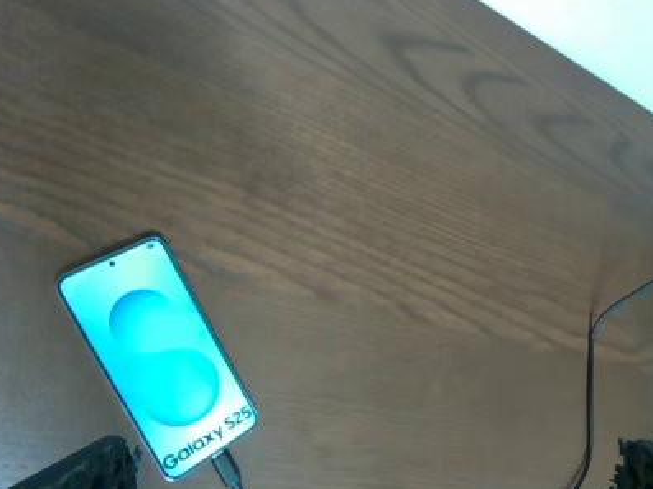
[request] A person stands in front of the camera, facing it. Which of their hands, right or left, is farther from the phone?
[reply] left
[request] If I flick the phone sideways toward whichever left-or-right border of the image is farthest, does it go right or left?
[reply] right
